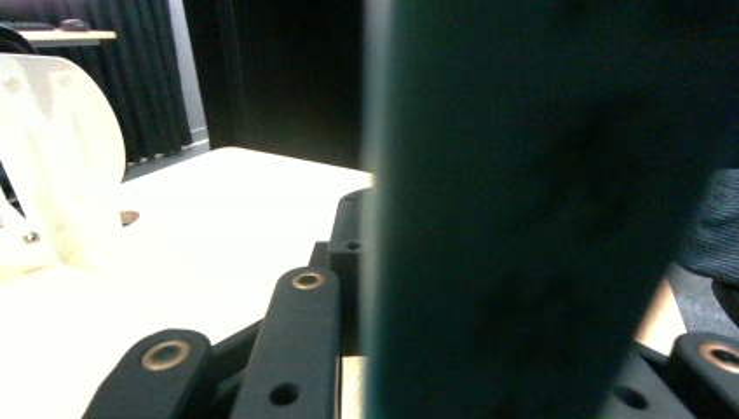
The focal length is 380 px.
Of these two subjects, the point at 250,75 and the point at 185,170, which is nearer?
the point at 185,170

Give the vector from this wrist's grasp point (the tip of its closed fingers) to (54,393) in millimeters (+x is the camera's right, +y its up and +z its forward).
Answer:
(-191, -98, 103)

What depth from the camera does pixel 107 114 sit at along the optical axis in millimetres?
216

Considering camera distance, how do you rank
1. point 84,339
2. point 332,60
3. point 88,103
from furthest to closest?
point 332,60
point 84,339
point 88,103

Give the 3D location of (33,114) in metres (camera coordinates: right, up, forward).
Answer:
(-0.223, 0.063, 0.249)

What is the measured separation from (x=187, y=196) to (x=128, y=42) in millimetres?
1872

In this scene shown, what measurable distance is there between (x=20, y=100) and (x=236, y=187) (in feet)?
0.79

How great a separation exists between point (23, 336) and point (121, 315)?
58mm

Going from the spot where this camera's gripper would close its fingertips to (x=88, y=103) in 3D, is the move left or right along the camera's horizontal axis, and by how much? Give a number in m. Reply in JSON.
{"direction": "left", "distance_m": 0.174}

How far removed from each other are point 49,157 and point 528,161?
0.33m

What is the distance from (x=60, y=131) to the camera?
0.24m

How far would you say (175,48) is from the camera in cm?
210.4

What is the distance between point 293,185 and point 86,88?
0.28m

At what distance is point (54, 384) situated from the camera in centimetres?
22.2

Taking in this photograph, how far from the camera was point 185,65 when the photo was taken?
86.38 inches

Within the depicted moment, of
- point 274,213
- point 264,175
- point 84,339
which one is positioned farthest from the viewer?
point 264,175

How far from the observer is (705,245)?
310mm

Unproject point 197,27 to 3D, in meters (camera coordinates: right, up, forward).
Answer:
(-0.578, 0.615, 1.265)

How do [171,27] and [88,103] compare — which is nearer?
[88,103]

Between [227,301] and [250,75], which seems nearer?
[227,301]

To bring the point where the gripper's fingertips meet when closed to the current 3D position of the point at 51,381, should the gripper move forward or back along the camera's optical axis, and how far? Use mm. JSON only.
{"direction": "forward", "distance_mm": 111}

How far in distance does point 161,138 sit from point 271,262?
2.21 meters

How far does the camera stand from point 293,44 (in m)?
1.27

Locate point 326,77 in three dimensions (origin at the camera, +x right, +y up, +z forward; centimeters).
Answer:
(-14.4, 44.4, 126.8)

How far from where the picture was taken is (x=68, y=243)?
0.987 ft

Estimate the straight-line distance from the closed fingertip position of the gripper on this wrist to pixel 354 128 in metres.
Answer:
1.21

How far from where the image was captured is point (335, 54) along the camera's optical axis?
122.2 centimetres
